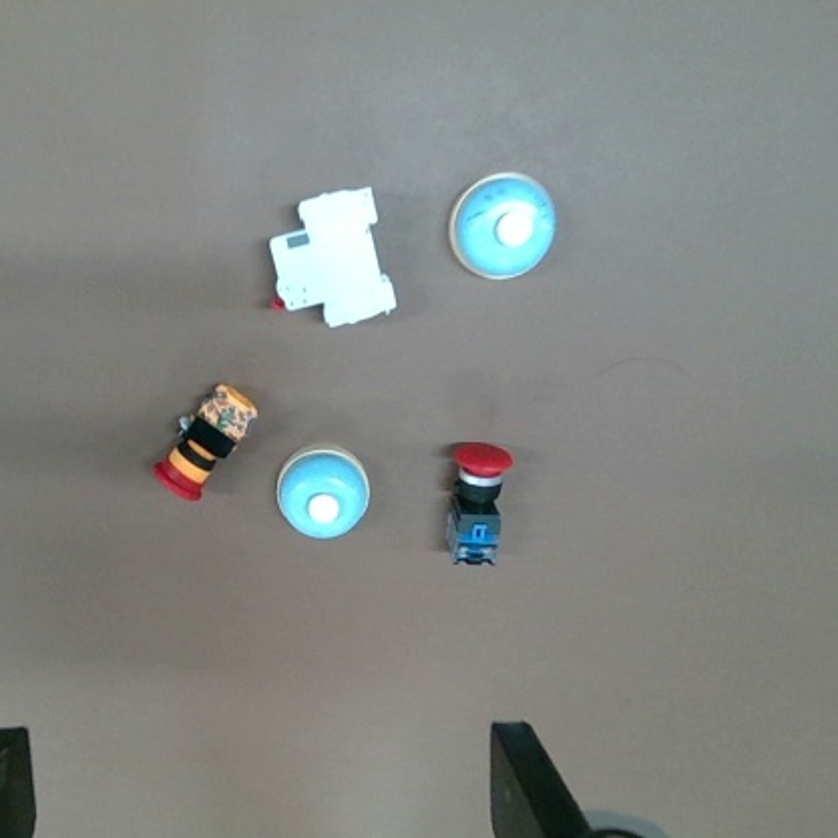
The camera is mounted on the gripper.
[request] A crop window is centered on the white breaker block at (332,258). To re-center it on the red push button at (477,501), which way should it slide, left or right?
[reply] Right
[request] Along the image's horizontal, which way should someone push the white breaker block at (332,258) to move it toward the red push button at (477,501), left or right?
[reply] Right
